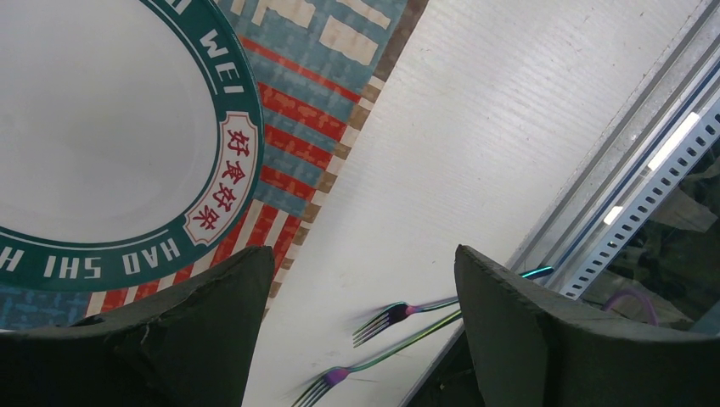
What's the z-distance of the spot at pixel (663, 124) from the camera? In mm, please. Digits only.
316
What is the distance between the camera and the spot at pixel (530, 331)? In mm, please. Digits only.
81
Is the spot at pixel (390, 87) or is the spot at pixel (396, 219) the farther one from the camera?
spot at pixel (396, 219)
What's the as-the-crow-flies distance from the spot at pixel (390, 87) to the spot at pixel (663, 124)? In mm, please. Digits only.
256
